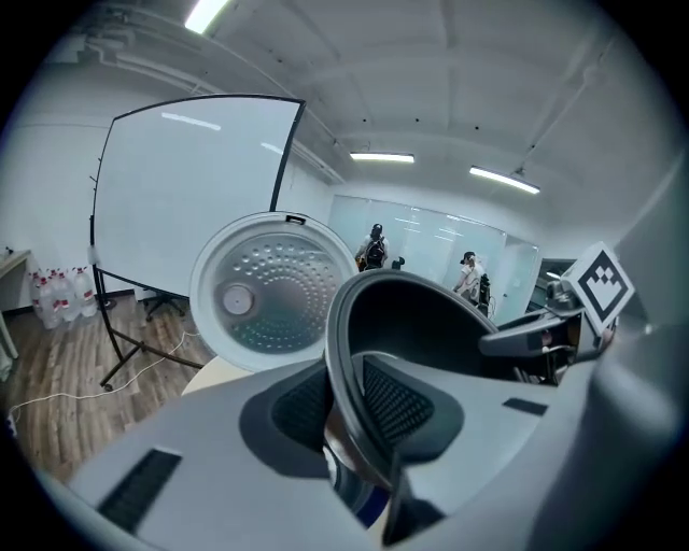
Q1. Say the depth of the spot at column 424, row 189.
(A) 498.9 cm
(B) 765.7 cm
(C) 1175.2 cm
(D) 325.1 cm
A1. (D) 325.1 cm

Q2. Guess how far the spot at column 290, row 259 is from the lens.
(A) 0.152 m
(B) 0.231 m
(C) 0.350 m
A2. (B) 0.231 m

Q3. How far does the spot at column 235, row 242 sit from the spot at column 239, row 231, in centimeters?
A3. 1.6 cm

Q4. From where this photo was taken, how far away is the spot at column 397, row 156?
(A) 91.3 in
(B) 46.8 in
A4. (A) 91.3 in

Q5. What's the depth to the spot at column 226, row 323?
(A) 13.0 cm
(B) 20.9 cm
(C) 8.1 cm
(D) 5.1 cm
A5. (B) 20.9 cm

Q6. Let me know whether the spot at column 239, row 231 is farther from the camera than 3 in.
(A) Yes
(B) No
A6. (A) Yes

